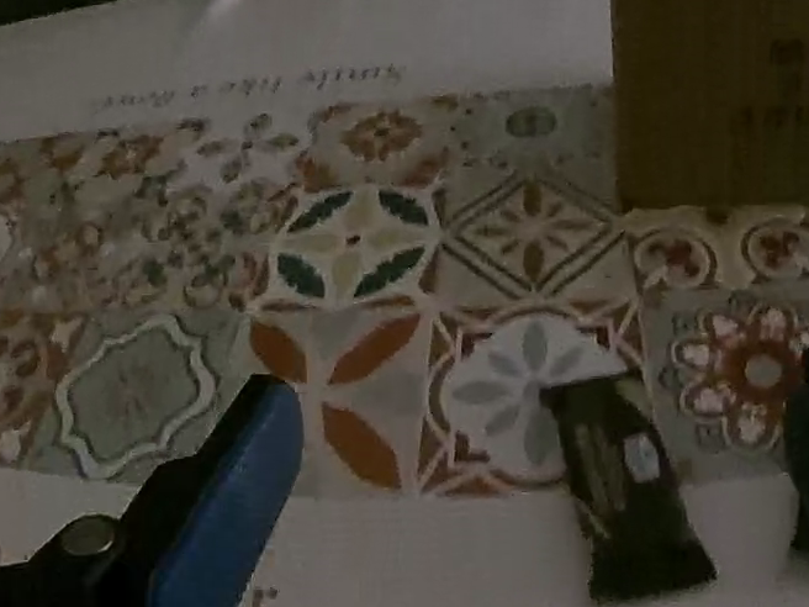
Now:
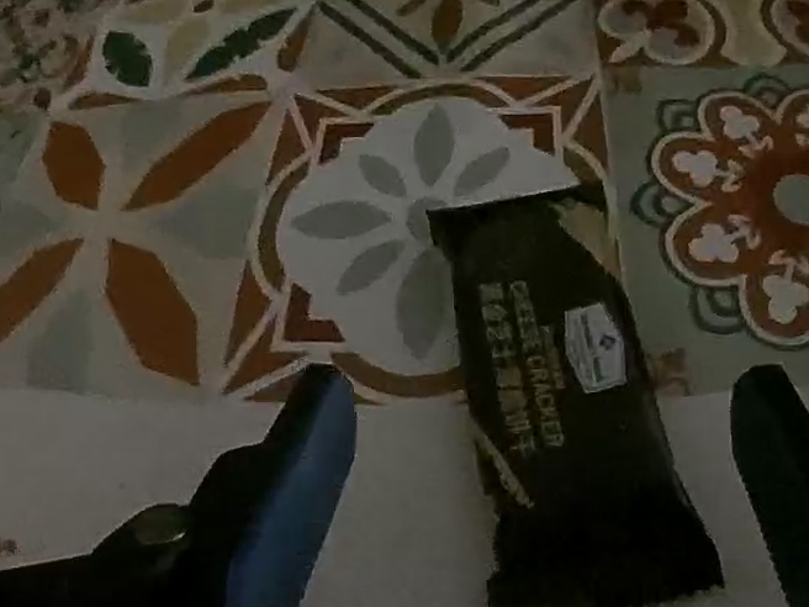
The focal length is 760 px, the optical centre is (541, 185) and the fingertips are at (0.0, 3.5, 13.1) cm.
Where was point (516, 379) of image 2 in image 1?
[598, 478]
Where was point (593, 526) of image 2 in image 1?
[645, 550]
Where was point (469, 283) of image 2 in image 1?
[567, 426]
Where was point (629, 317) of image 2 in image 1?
[660, 441]
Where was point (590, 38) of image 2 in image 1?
[629, 273]
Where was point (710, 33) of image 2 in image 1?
[707, 265]
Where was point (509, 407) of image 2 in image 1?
[596, 493]
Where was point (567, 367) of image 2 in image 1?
[626, 468]
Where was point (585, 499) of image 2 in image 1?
[639, 537]
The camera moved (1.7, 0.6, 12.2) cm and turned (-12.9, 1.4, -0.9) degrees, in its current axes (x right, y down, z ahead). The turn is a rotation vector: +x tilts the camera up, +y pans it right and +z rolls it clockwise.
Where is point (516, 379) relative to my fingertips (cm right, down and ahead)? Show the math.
Match in image 1: (598, 478)
Lens distortion: too large to triangulate
Depth by eye ≈ 13.9 cm
Right of the camera = (x - centre x) × depth / focal length = (516 - 541) × 13.9 / 760 = -0.5 cm
Down from the camera = (y - centre y) × depth / focal length = (379 - 185) × 13.9 / 760 = 3.5 cm
From the fingertips = (right, down, depth) - fingertips = (-0.5, 3.5, 13.9) - (0.0, 3.5, 13.1) = (-0.5, 0.0, 0.8) cm
Between the fingers? maybe
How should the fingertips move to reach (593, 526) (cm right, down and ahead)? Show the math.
Match in image 1: (645, 550)
Lens distortion: too large to triangulate
Depth by eye ≈ 12.2 cm
Right of the camera ≈ 0.9 cm
Down from the camera ≈ 5.9 cm
From the fingertips = (right, down, depth) - fingertips = (0.9, 5.9, 12.2) - (0.0, 3.5, 13.1) = (0.9, 2.4, -0.9) cm
Between the fingers? no
